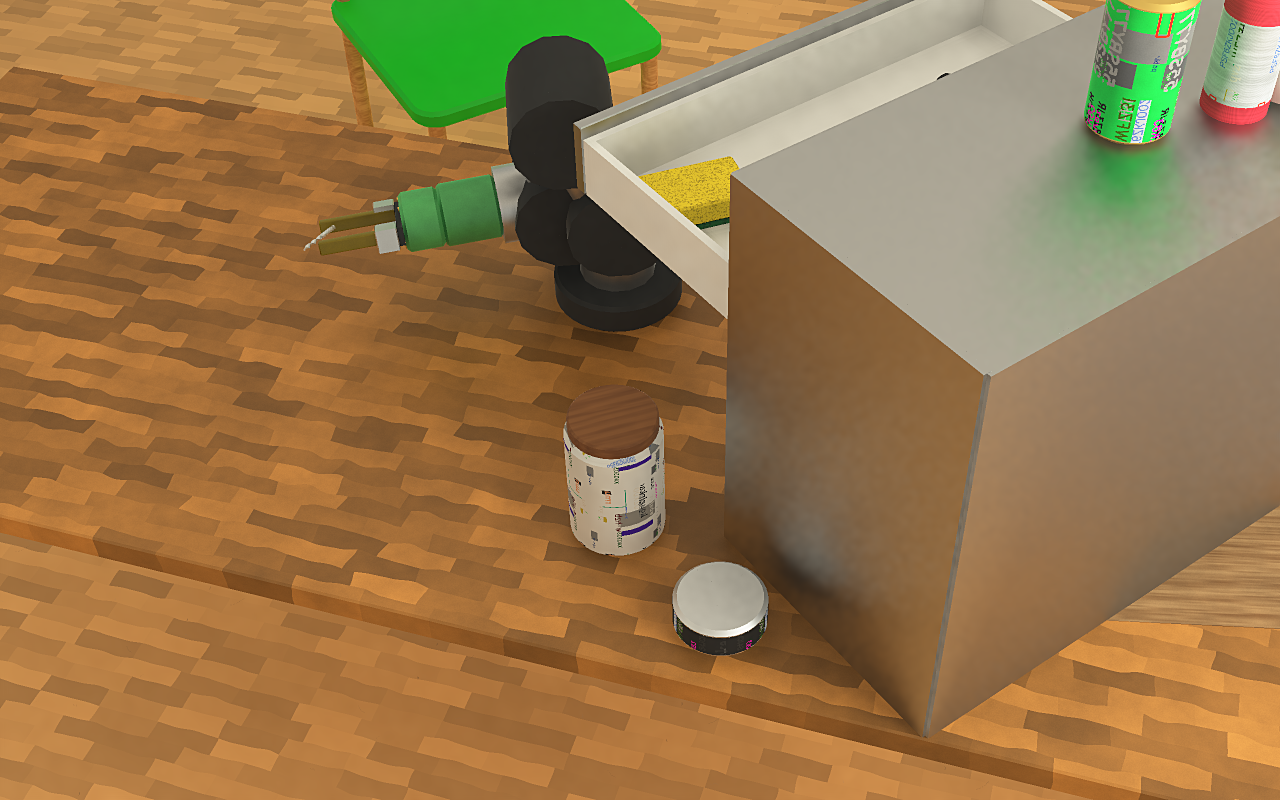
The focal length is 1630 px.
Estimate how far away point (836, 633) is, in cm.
141.4
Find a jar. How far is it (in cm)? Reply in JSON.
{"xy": [615, 469], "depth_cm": 142.4}
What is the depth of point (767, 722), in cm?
224.5
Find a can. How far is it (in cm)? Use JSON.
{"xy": [720, 608], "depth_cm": 142.2}
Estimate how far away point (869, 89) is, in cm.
159.5
